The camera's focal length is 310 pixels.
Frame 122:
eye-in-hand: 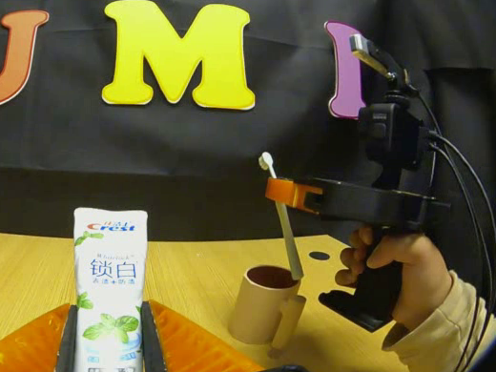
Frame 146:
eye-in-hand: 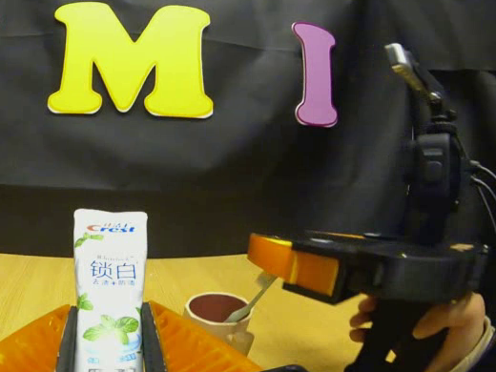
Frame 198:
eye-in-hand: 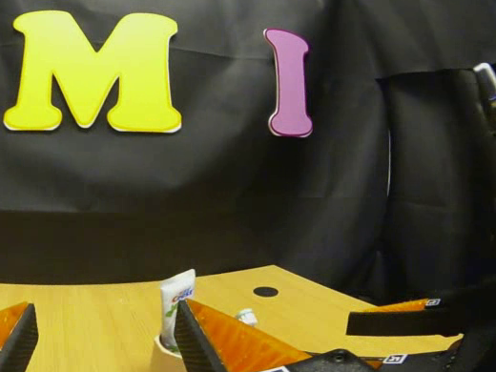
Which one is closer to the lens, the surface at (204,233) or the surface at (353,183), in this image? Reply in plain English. the surface at (204,233)
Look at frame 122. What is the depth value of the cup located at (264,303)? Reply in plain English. Somewhere near 34.6 centimeters.
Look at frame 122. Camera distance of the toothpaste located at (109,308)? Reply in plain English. 10.9 centimeters.
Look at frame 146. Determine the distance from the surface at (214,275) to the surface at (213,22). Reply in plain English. Around 63.5 centimeters.
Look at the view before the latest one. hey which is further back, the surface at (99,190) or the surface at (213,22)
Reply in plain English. That's the surface at (213,22).
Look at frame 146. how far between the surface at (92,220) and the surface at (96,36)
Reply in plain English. approx 57.2 centimeters
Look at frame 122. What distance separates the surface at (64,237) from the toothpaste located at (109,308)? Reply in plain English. Roughly 58.4 centimeters.
